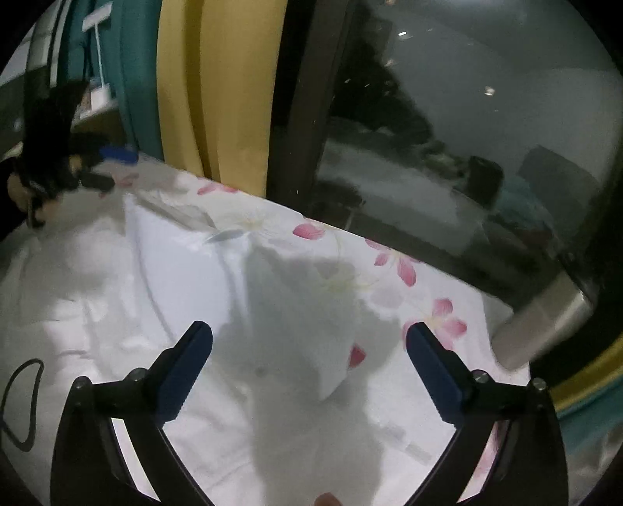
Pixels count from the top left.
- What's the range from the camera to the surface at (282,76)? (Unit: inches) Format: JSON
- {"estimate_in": 11.8}
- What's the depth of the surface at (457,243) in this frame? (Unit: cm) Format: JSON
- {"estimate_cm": 51.1}
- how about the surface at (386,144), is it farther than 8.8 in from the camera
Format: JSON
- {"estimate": true}
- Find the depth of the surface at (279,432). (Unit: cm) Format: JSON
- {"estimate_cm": 15.1}
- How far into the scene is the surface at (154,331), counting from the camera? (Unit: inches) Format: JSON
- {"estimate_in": 7.4}
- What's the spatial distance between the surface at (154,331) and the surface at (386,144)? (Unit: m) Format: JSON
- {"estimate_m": 0.483}
